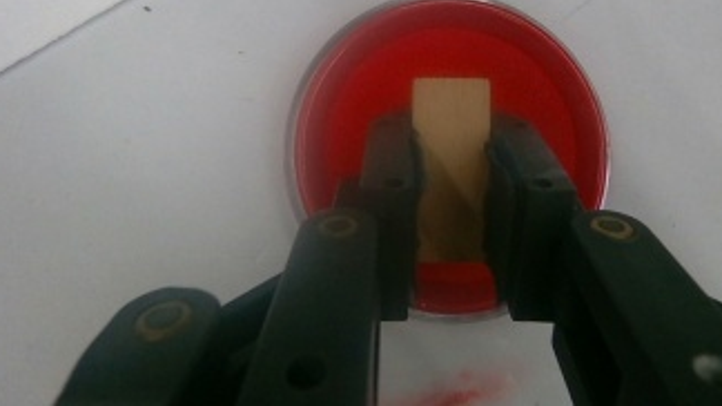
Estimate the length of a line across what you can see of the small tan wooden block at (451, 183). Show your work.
True span ~ 3.5 cm
Endpoints: (451, 79), (451, 259)
Span in the image = 259 - 79 = 180 px
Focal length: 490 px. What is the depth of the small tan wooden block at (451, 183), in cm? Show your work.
Distance from the camera = focal length * true span / span in the image = 490 * 3.5 / 180 = 9.5 cm
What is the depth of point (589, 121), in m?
0.120
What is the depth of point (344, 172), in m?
0.116
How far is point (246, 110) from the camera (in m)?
0.125
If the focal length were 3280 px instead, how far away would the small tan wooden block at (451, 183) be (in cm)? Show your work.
Distance from the camera = focal length * true span / span in the image = 3280 * 3.5 / 180 = 63.8 cm
